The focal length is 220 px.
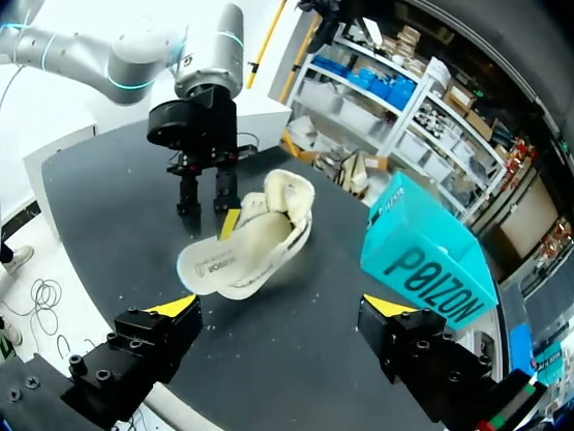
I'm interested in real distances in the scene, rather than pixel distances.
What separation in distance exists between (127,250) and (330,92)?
2.305 meters

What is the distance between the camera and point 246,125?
51.4 cm

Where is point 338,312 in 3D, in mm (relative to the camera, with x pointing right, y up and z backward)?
(94, -173, -359)

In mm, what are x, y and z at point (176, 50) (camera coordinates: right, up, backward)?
(-156, 239, -216)

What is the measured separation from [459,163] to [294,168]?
2.003 metres

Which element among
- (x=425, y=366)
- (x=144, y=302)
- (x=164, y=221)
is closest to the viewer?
(x=425, y=366)

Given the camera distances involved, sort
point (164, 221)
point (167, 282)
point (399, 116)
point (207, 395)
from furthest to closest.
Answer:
point (399, 116) > point (164, 221) > point (167, 282) > point (207, 395)

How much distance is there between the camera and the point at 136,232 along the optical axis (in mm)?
315

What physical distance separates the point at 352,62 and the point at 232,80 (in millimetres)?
2408

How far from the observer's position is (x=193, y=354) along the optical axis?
22.6 cm

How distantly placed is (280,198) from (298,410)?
0.344 m

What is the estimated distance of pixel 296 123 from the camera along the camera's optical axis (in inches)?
98.52

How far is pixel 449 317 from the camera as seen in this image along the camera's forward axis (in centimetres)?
40.9

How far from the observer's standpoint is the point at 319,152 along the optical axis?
7.338 feet

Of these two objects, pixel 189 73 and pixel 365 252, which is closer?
pixel 189 73

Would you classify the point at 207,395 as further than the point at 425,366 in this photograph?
Yes

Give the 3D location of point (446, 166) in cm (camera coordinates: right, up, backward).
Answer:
(158.7, 50.4, -171.7)

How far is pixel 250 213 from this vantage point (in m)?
0.336

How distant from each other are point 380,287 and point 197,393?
41.3 cm

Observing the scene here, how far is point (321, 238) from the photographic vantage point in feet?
1.586

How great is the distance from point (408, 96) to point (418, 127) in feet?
1.051

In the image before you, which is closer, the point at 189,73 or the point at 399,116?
the point at 189,73

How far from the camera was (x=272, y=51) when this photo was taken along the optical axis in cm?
173.4
